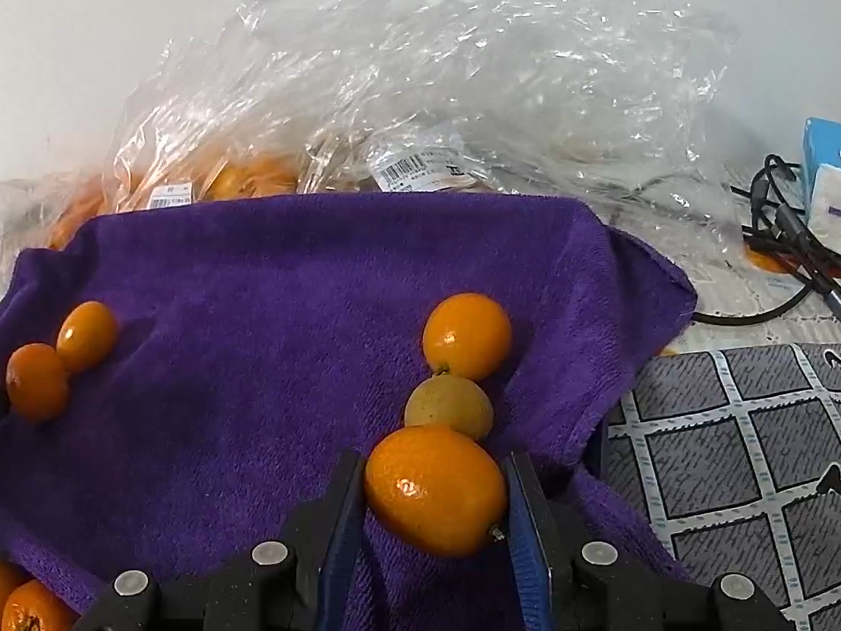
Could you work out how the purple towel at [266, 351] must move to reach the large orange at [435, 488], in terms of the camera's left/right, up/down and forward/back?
right by 74mm; down by 29mm; back by 97mm
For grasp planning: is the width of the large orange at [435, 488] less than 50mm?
yes
